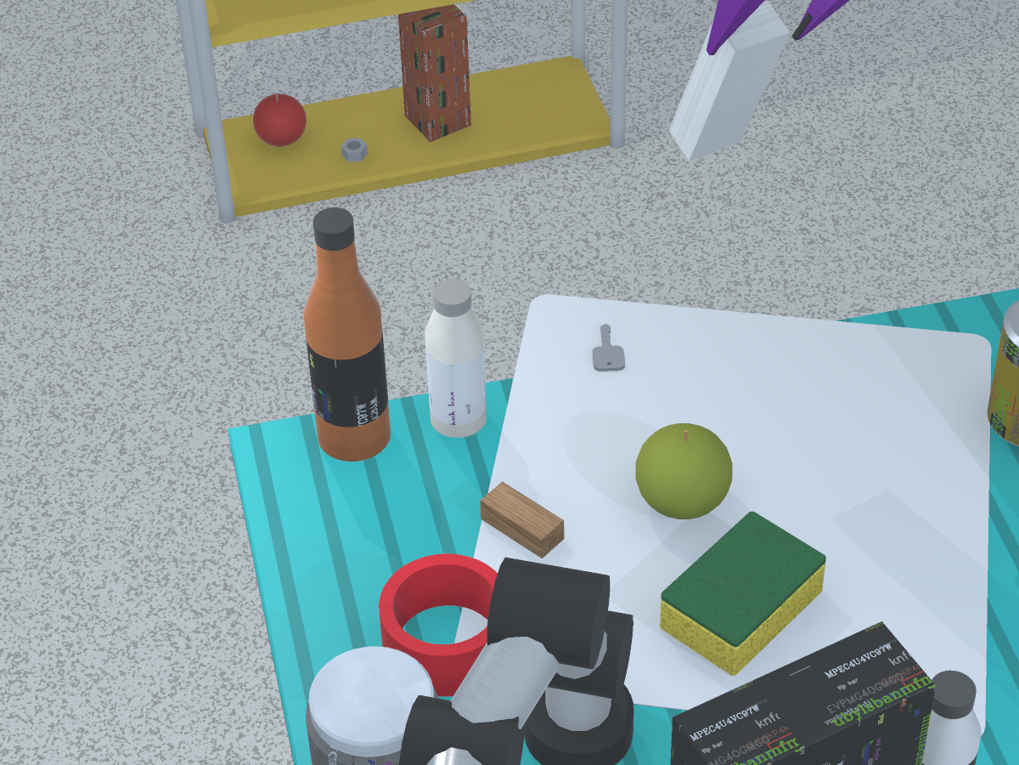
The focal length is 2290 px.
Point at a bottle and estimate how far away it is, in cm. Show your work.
Pixel: (345, 347)
Edge pixels: (305, 338), (382, 330)
Apparent size = sqrt((382 - 305)**2 + (338 - 330)**2) = 77 px
Physical size ~ 6.0 cm
Depth = focal length * physical size / apparent size = 2290 * 6.0 / 77 = 178.4 cm
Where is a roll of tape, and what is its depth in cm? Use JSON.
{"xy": [431, 592], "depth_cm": 173.1}
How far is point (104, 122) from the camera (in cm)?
337.5
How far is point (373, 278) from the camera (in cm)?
312.3
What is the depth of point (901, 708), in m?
1.425
